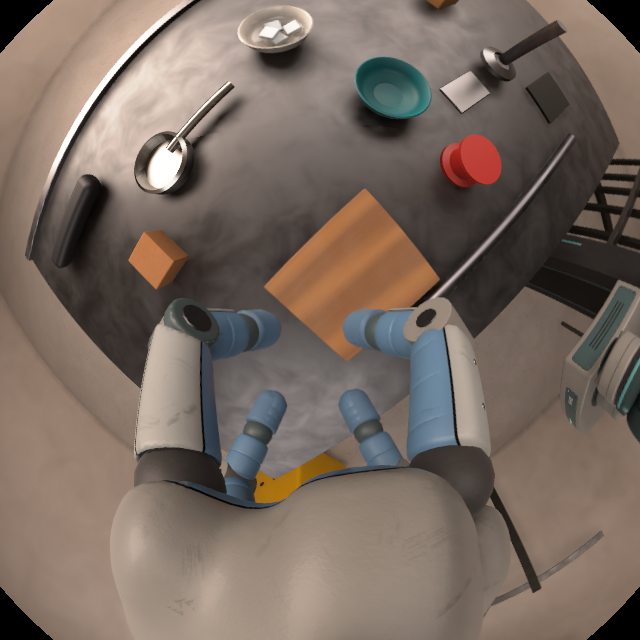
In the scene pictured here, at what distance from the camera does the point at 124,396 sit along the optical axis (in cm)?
138.0

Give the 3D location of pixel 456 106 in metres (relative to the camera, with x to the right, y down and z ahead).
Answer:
(0.195, -0.305, 0.228)

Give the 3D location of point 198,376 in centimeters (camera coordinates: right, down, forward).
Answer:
(-3.3, 1.5, 6.2)

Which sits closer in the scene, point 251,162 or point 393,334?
point 393,334

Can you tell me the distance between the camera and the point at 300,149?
10.40 inches

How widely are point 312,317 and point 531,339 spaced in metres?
1.74

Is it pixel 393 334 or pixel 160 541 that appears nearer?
pixel 160 541

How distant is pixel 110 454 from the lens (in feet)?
4.60

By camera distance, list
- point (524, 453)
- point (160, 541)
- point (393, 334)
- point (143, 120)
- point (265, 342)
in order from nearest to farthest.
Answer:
point (160, 541), point (393, 334), point (265, 342), point (143, 120), point (524, 453)

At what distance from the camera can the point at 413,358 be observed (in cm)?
7.6

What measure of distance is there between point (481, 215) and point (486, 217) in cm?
1.0

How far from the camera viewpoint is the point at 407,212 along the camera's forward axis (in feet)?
0.97

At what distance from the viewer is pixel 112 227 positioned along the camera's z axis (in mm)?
283

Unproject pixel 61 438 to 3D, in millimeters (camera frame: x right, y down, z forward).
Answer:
(-2098, 962, 1080)

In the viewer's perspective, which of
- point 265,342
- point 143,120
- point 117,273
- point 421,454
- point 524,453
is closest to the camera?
point 421,454

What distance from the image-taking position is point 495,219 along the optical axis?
29.6cm

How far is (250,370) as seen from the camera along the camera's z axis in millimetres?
380

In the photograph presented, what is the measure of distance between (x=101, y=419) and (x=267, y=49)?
2591 mm

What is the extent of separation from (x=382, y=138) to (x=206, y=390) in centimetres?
34.0

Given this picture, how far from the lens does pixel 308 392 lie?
15.67 inches

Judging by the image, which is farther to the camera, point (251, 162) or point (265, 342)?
point (251, 162)

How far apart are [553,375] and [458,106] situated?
227.9cm

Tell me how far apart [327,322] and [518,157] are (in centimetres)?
41.7
